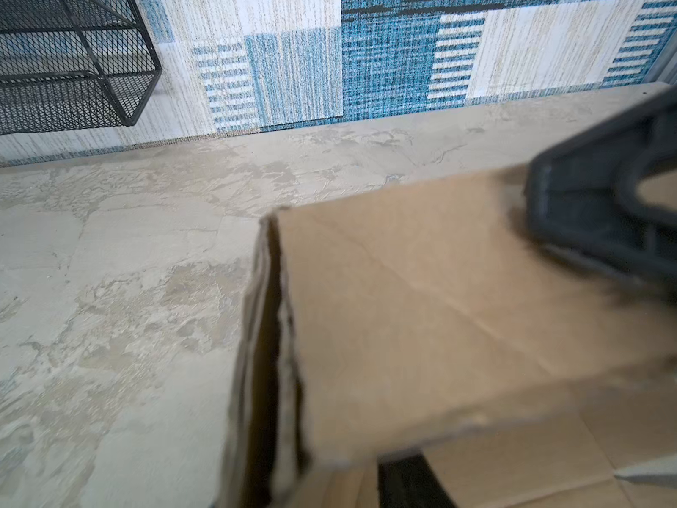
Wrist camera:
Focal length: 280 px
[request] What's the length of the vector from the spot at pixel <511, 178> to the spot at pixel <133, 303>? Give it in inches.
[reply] 10.5 in.
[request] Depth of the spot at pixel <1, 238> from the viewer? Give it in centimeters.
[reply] 27.7 cm.
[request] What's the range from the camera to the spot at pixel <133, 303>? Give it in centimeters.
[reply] 22.8 cm.
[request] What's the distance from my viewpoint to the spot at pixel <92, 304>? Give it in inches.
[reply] 9.0 in.
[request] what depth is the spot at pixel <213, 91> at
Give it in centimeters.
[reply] 39.0 cm.
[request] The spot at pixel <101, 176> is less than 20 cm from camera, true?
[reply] No.
